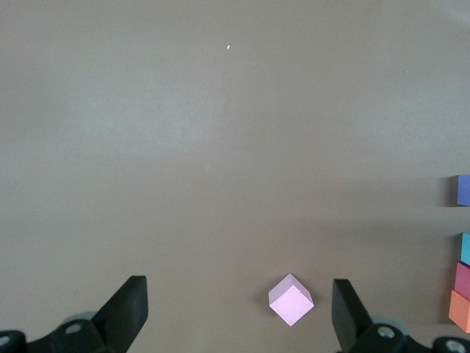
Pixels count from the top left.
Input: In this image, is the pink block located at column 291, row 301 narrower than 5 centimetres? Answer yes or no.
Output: no
